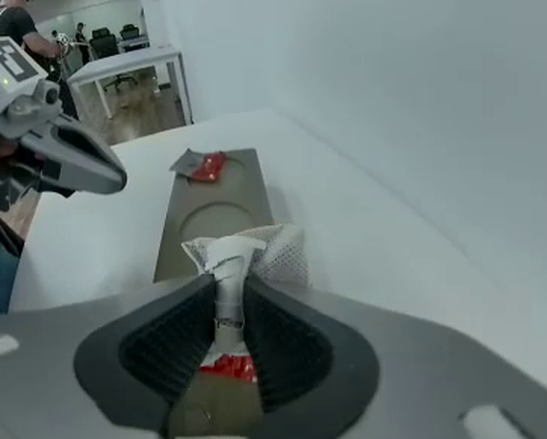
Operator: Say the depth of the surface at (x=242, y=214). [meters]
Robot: 0.250
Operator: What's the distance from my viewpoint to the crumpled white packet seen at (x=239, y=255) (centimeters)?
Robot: 11.5
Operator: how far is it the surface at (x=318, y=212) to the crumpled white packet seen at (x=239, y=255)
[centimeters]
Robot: 24.4
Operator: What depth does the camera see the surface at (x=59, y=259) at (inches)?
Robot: 10.1
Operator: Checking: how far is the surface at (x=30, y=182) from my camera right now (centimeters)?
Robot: 15.6
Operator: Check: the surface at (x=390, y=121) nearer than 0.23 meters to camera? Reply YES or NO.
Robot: NO
